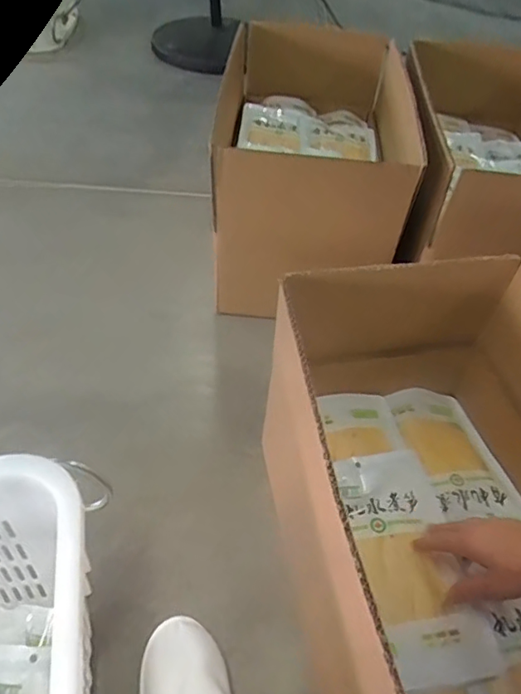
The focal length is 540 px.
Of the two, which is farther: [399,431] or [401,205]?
[401,205]

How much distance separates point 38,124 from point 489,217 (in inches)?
48.41

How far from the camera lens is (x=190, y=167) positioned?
4.073 feet

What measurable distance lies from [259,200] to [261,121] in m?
0.418

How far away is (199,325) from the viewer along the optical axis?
1.030 m

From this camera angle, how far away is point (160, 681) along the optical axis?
583 millimetres

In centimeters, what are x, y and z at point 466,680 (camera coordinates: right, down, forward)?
(20.2, 32.7, 53.3)

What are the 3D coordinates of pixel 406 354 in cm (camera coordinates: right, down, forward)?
(20.7, 1.1, 76.7)

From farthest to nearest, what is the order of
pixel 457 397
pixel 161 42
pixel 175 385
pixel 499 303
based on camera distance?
pixel 161 42 > pixel 175 385 > pixel 457 397 > pixel 499 303

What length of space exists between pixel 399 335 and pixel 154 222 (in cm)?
63.9

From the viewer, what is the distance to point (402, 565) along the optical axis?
1.904 ft

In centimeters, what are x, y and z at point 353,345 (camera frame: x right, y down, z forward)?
(13.0, -0.2, 75.5)

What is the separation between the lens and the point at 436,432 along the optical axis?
763 millimetres

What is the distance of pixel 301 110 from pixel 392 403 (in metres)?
0.755

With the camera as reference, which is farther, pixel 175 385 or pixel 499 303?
pixel 175 385

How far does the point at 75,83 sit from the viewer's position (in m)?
1.724

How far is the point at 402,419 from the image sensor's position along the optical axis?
75.8 cm

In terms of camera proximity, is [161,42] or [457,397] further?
[161,42]

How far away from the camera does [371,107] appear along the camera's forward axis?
1.250 meters

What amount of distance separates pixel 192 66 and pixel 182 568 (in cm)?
170.1

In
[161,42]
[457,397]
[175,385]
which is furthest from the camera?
[161,42]

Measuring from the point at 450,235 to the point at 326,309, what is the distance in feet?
2.060

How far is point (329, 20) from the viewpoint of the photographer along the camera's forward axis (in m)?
2.054
